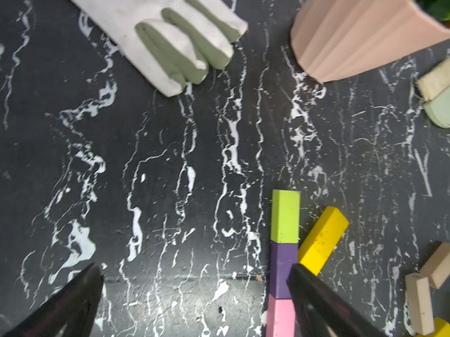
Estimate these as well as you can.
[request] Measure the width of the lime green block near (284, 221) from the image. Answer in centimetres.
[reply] around 3.4 cm
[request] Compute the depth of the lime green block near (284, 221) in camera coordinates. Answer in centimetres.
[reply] around 23.5 cm
